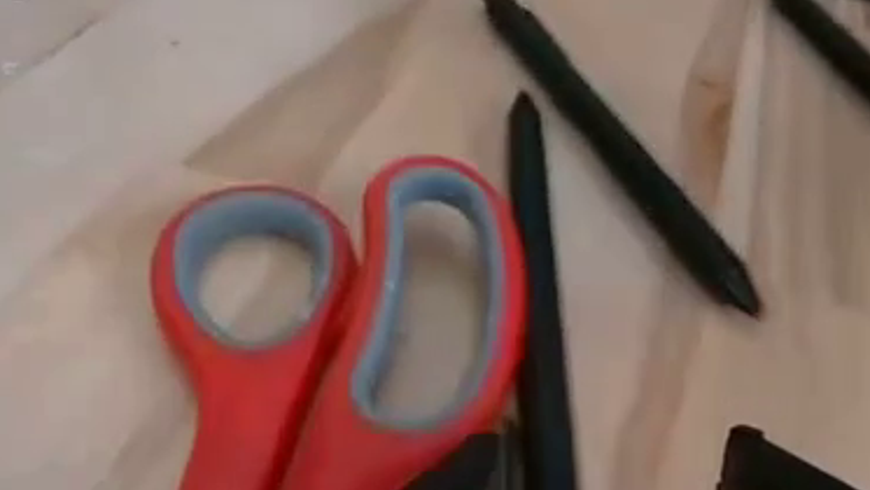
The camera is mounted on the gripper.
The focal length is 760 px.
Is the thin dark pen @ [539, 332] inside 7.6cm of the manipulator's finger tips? yes
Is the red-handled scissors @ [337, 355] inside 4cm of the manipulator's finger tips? no
